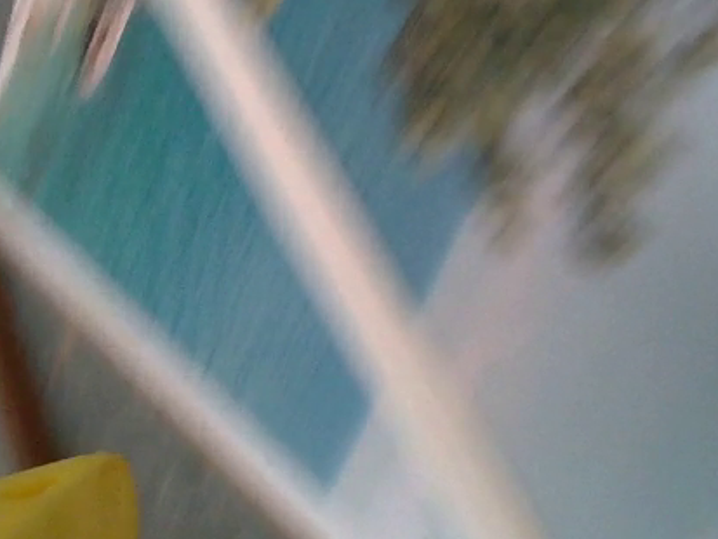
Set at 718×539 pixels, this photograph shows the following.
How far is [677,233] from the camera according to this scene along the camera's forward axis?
16.6 cm

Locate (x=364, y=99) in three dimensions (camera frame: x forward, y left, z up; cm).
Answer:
(21.7, -0.2, 5.5)

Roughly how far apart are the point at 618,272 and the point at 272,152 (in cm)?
12.7

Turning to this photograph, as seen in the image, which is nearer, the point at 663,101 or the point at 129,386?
the point at 663,101

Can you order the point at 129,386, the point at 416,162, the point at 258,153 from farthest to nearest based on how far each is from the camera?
the point at 129,386, the point at 258,153, the point at 416,162

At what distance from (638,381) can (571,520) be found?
47mm

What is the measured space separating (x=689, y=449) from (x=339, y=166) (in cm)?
13.4

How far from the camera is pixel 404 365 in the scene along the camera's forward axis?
0.723 feet

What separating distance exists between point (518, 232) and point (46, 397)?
0.862ft

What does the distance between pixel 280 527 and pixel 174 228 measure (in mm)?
122

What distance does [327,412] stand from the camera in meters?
0.242

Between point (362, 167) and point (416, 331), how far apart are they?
0.055 m

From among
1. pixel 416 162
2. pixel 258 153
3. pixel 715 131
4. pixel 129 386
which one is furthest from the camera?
pixel 129 386

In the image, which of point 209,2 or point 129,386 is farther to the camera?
point 129,386

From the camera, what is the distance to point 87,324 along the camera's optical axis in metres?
0.321

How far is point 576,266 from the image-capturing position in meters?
0.182

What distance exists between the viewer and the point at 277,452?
26.0cm

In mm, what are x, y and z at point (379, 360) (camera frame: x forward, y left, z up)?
(226, -7, -30)

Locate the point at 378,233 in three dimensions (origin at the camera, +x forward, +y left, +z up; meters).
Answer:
(0.220, -0.007, 0.012)

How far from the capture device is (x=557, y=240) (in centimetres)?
18.5

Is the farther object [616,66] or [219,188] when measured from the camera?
[219,188]

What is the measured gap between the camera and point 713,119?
0.515 ft

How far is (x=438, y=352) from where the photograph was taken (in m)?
0.212
